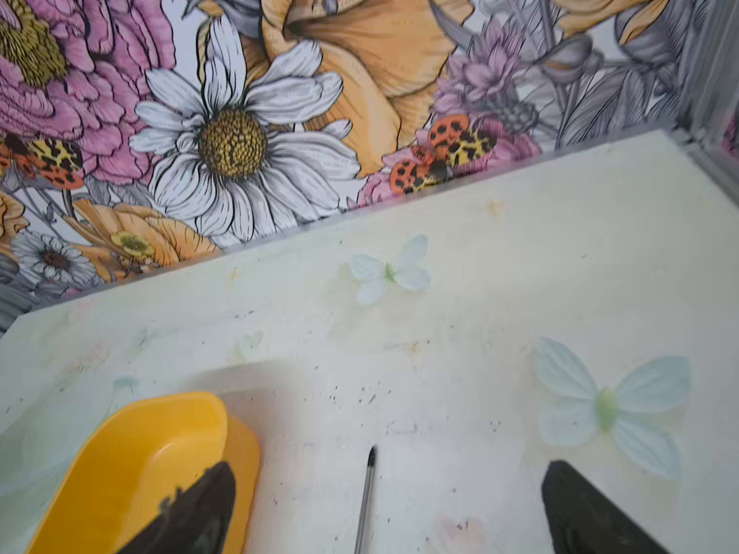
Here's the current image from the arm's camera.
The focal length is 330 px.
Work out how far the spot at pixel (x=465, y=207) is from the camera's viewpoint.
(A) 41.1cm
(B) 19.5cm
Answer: A
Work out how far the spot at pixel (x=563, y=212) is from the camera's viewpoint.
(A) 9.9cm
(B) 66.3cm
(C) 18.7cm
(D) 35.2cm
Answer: D
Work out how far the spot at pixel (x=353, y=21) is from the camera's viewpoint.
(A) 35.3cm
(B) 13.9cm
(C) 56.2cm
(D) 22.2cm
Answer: A
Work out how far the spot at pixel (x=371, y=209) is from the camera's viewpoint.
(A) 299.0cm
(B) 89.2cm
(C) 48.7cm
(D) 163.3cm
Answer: C
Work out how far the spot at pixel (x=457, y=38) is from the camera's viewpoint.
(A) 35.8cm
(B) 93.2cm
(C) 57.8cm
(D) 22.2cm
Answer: A
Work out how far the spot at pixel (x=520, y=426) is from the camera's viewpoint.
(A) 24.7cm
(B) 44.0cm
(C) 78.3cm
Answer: A
